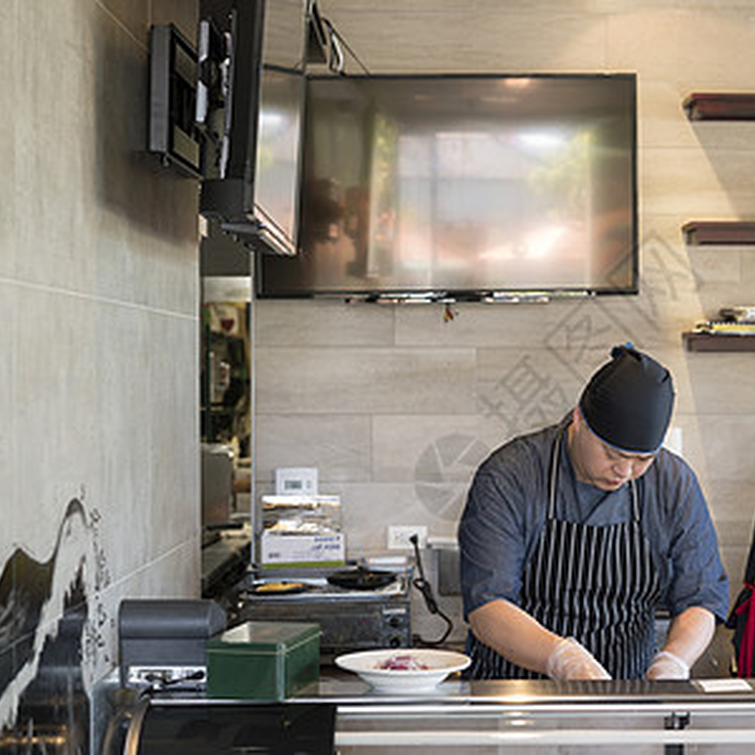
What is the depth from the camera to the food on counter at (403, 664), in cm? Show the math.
Edge pixels: (378, 666), (428, 666)
Real size across the view ≈ 8.5 cm
Size in pixels = 428 - 378 = 50 px
Focal length ≈ 1230 px
Depth = focal length · real size / size in pixels = 1230 · 8.5 / 50 = 209.1 cm
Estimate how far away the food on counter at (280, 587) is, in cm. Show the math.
Edge pixels: (253, 587), (307, 587)
Real size across the view ≈ 17.0 cm
Size in pixels = 307 - 253 = 54 px
Depth = focal length · real size / size in pixels = 1230 · 17.0 / 54 = 387.2 cm
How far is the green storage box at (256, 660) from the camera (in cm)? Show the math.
Edge pixels: (206, 660), (320, 660)
Real size across the view ≈ 17.9 cm
Size in pixels = 320 - 206 = 114 px
Depth = focal length · real size / size in pixels = 1230 · 17.9 / 114 = 193.1 cm
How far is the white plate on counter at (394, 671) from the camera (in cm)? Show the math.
Edge pixels: (334, 663), (470, 663)
Real size across the view ≈ 22.6 cm
Size in pixels = 470 - 334 = 136 px
Depth = focal length · real size / size in pixels = 1230 · 22.6 / 136 = 204.4 cm
